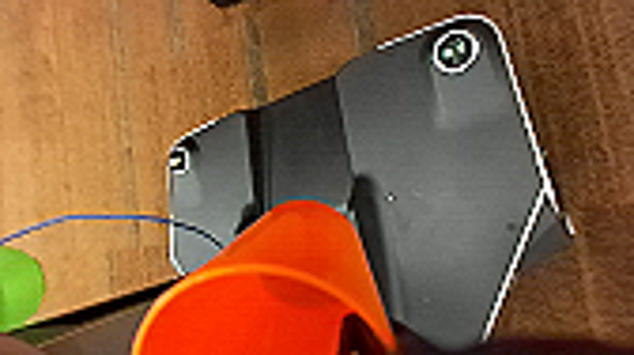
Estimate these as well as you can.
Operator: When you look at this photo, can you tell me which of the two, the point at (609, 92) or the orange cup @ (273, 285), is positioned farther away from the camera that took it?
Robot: The point at (609, 92).
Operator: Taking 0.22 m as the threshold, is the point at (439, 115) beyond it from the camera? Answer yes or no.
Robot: Yes.
